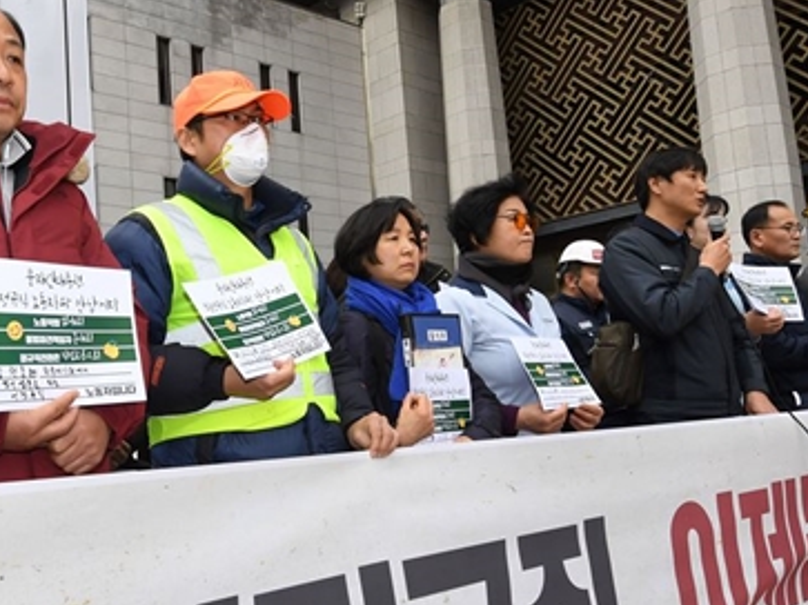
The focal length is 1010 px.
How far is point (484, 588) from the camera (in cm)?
183.4
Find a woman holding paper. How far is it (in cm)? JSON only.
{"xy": [510, 314], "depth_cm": 276.5}
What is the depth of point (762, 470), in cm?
246.7
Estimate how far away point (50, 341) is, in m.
1.601
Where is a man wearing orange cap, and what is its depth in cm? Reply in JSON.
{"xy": [214, 250], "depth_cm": 213.2}
